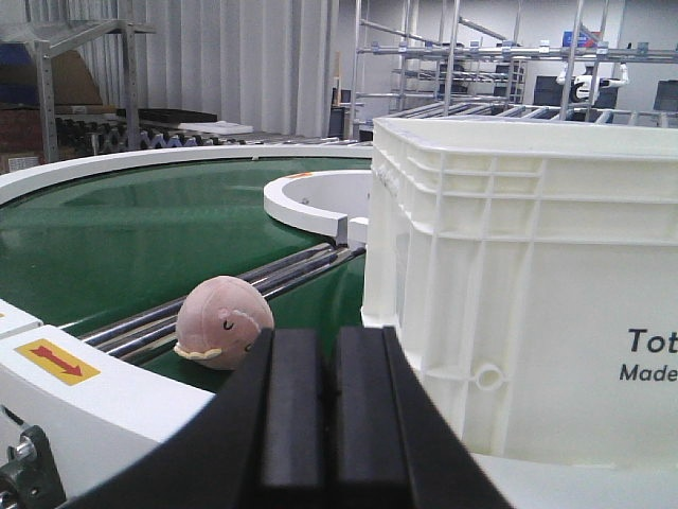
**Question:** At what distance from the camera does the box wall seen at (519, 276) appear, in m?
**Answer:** 0.296

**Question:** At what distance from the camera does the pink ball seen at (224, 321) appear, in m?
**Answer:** 0.448

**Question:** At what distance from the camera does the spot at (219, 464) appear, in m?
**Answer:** 0.072

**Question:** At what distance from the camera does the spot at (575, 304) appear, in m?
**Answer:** 0.294

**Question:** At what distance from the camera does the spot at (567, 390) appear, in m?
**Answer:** 0.314

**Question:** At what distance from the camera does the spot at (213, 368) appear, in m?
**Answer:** 0.469

